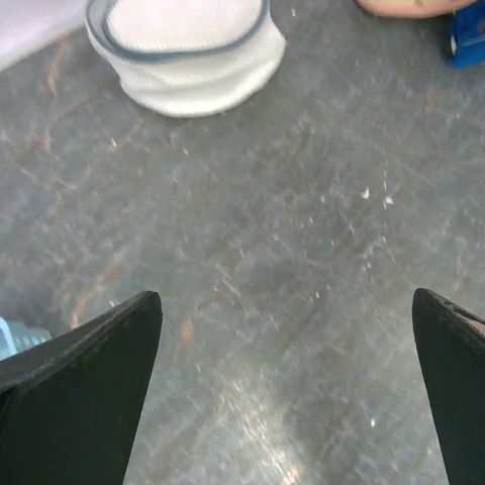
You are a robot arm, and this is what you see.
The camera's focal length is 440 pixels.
Estimate the straight-line distance from the gripper tips to the fabric at x=192, y=51. Answer in a sentence.
The gap between the jaw tips and the fabric at x=192, y=51 is about 31.6 centimetres.
